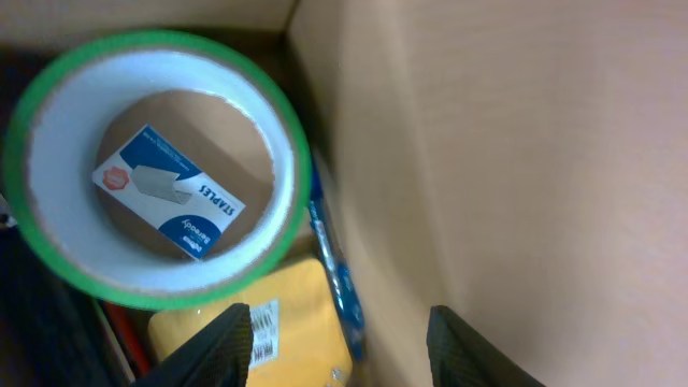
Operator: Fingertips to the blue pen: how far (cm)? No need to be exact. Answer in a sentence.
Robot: The blue pen lies roughly 8cm from the fingertips.
